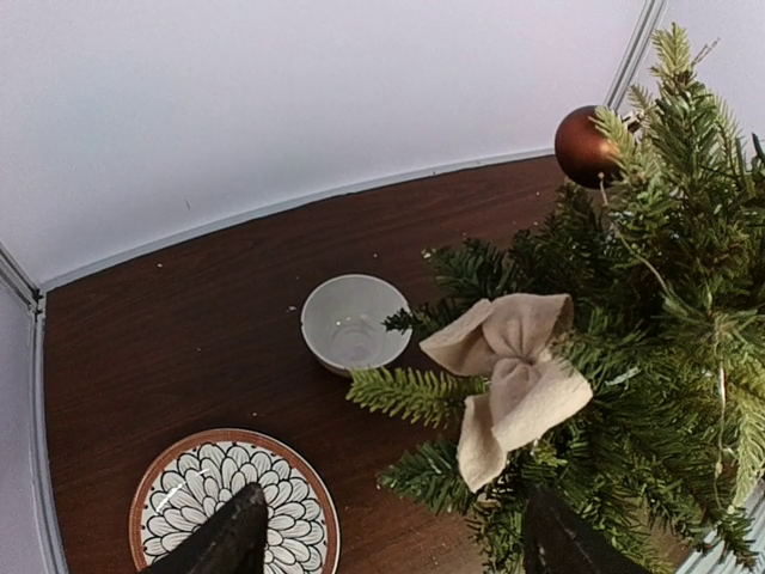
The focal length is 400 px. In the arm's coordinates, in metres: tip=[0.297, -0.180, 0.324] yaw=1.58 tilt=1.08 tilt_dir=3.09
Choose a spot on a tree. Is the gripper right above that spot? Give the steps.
Tree: pixel (660, 262)
Going straight down, the gripper lands at: (360, 546)
Offset right in the image ≈ 0.091 m
Offset up in the image ≈ 0.070 m
Image right, in the arm's axes = (cos(yaw), sin(yaw)) = (cos(1.58), sin(1.58)) = (-0.009, 1.000)
Image up, in the arm's axes = (-sin(yaw), cos(yaw)) = (-1.000, -0.009)
Move = offset right × image right + offset up × image up = 0.091 × (-0.009, 1.000) + 0.070 × (-1.000, -0.009) = (-0.071, 0.090) m
New position = tip + move = (0.297, -0.180) + (-0.071, 0.090) = (0.226, -0.090) m
Length of the move = √((-0.071)² + 0.090²) = 0.115 m
Lined up (within 0.02 m)? 0.115 ≥ 0.02, so no
